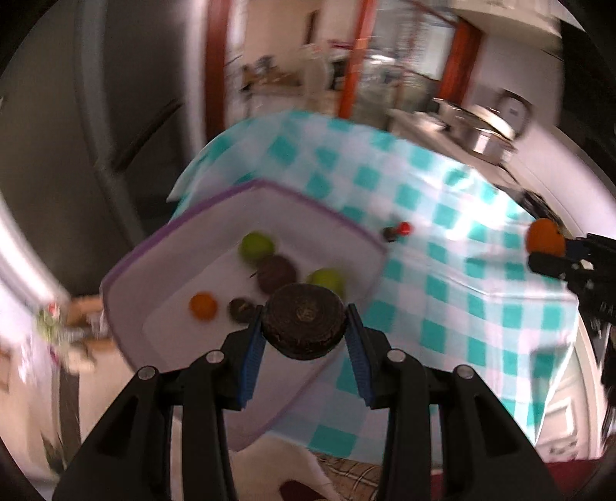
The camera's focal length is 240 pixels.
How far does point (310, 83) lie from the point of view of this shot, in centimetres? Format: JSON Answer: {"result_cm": 189.3}
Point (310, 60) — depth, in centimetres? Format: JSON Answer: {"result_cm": 170.5}
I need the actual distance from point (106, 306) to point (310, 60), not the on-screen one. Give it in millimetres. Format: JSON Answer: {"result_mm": 2449}
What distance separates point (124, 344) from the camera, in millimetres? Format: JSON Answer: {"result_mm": 185}
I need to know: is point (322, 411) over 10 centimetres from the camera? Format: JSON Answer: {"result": true}
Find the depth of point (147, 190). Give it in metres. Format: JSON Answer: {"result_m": 0.587}
